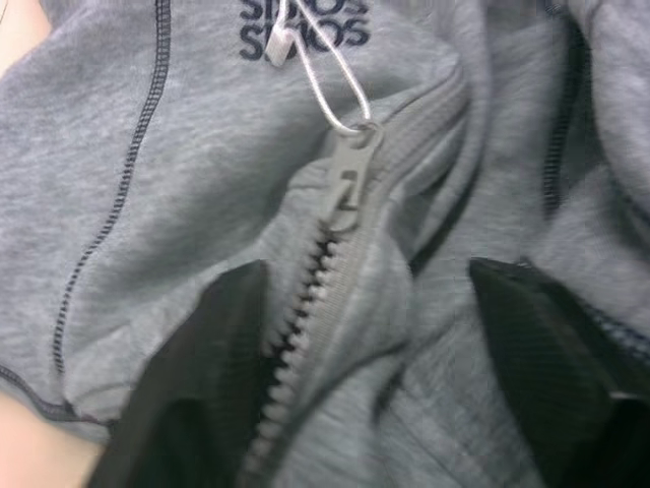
I want to know how far the slider at <346, 184> is from the camera.
Answer: around 9.5 centimetres
From where this photo was taken, how far away is the spot at <96, 28>?
Answer: around 13.3 centimetres
Guess how far the spot at <463, 93> is from the lens.
Answer: around 10.9 centimetres
How far away from the viewer does the spot at <410, 241> sit?
Answer: around 10.2 centimetres
distance from camera to the spot at <333, 423>?
Answer: around 7.9 centimetres
What's the depth of the spot at <445, 217> in this frame?
Answer: around 10.8 centimetres
Estimate the distance from the camera to the spot at <237, 292>.
Answer: around 7.9 centimetres
